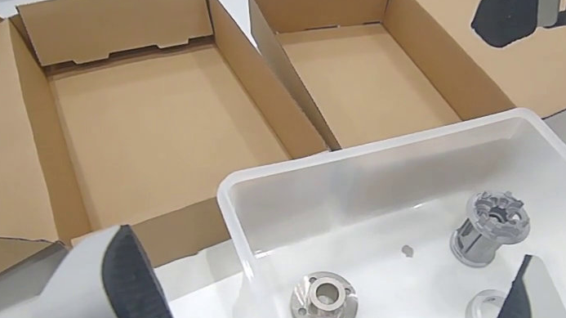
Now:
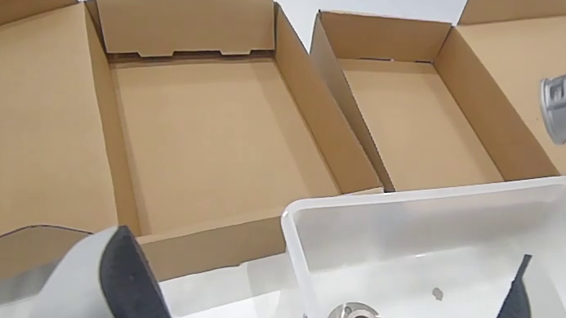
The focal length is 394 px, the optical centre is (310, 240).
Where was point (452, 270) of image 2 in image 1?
[420, 226]
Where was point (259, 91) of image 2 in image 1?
[202, 77]
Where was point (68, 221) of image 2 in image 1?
[1, 231]
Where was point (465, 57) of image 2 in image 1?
[410, 8]
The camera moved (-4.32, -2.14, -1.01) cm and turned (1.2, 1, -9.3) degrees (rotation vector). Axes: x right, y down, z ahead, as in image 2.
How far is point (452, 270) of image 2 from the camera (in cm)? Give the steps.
Same point in image 1: (420, 226)
Lens distortion: small
Corrected for the turn = (420, 226) rotated by (-1.2, -1, 9.3) degrees = (413, 252)
Disparity in x = 413 - 452 = -39 px
Pixels from centre = 413 - 310 = 103 px
Depth = (focal length * move right - pixels from centre * move ahead) / disparity = (394 * (-4.32) - 103 * (-1.01)) / (-39) = (-1702.08 - (-104.03)) / (-39) = -1598.05 / (-39) = 41.0 cm
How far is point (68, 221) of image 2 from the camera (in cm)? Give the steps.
Same point in image 1: (1, 231)
Lens distortion: too large to triangulate
Depth by eye: about 28.0 cm
